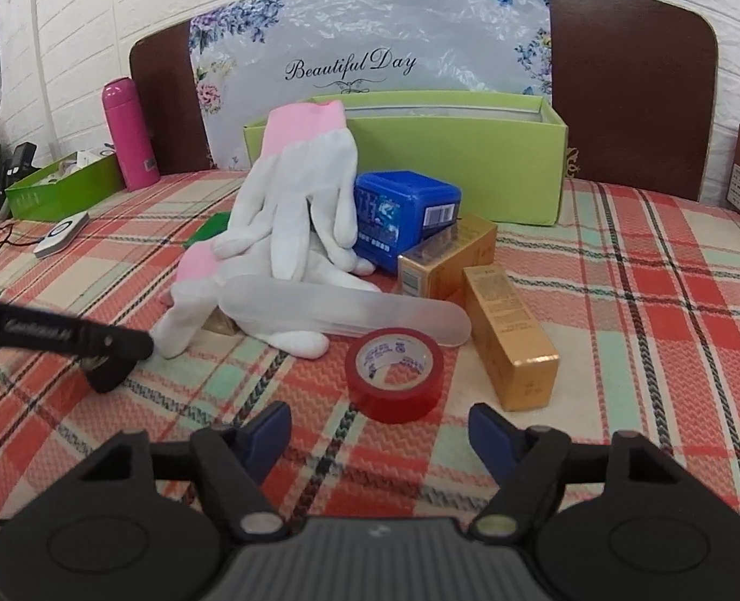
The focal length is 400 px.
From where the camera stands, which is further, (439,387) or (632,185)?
(632,185)

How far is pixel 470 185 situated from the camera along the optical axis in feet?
1.008

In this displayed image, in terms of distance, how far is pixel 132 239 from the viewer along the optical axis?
38.2 cm

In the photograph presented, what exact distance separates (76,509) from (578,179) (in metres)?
0.490

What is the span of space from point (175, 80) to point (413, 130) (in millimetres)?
455

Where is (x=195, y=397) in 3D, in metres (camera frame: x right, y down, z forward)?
(-0.093, 0.051, 0.195)

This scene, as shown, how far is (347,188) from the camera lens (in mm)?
259

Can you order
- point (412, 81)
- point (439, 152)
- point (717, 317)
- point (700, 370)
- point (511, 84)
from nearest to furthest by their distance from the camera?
point (700, 370)
point (717, 317)
point (439, 152)
point (511, 84)
point (412, 81)

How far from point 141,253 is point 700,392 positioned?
1.520 ft

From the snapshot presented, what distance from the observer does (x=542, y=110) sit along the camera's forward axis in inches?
14.17

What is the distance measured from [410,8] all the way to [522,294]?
0.352 m

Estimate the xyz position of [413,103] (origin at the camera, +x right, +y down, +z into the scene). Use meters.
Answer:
(0.049, -0.226, 0.418)

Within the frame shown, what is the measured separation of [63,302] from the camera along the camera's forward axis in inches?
11.65

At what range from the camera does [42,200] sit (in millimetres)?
493

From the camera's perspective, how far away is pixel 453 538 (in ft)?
0.171

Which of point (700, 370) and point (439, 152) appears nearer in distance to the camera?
point (700, 370)

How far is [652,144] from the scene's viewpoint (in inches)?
13.96

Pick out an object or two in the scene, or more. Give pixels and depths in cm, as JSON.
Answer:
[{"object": "floral board", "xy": [367, 38], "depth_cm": 40.1}, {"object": "red tape roll", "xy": [394, 374], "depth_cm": 19.3}, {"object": "frosted plastic strip", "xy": [345, 312], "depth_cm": 21.6}, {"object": "open light-green box", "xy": [458, 151], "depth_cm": 29.2}, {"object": "blue packet", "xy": [404, 210], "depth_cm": 23.6}]
